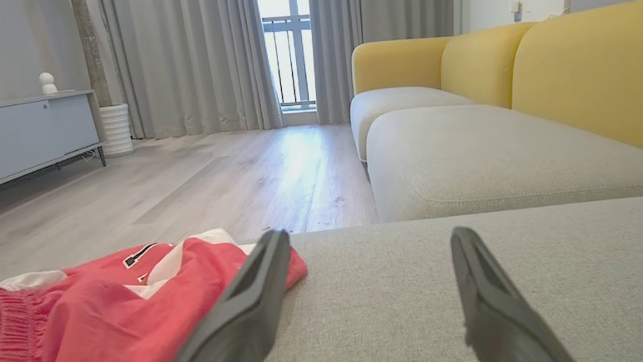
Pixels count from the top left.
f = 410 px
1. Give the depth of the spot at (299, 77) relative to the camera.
Depth: 4.03 meters.
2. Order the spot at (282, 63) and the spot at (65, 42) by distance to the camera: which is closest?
The spot at (65, 42) is nearer.
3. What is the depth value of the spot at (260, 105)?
Somewhere near 3.92 meters.
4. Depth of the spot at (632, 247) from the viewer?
Depth: 0.35 meters.
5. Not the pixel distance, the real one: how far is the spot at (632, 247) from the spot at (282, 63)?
Roughly 3.89 meters in a straight line.
